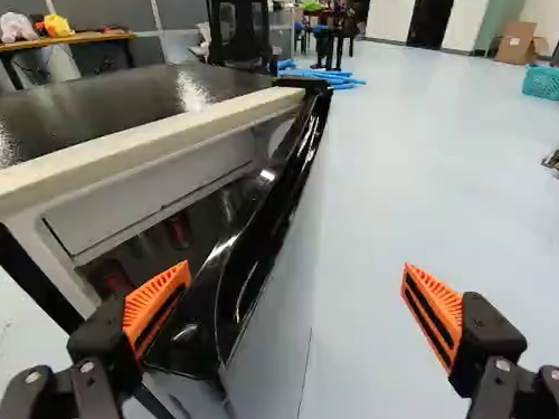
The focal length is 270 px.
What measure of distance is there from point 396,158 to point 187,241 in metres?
1.680

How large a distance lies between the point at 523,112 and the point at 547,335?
9.681 feet

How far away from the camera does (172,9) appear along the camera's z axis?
2685 mm

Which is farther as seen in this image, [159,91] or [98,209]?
[159,91]

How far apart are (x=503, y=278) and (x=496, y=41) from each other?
22.339 ft

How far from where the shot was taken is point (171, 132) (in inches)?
11.79

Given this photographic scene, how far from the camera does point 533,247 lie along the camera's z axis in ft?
3.919

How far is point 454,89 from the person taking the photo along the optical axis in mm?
3395

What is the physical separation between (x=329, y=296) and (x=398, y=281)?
29.9 cm

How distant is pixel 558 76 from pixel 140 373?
4777mm

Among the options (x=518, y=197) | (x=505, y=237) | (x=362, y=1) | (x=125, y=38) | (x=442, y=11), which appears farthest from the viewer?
(x=362, y=1)

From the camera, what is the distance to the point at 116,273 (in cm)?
55.5

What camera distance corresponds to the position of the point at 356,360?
2.683ft

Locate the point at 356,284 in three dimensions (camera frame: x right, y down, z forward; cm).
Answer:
(30.6, 29.9, 104.4)

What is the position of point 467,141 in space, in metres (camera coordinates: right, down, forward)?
(1.569, -0.569, 2.133)

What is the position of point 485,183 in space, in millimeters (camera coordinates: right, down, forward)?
(1318, -165, 1626)

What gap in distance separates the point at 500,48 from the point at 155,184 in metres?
6.956

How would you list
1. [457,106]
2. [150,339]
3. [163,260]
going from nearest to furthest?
[150,339] → [163,260] → [457,106]

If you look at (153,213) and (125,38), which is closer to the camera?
(153,213)

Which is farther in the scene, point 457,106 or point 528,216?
point 457,106

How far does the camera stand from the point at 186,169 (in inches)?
16.92

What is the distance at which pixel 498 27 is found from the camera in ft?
16.766

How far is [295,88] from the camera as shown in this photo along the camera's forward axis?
0.445 metres
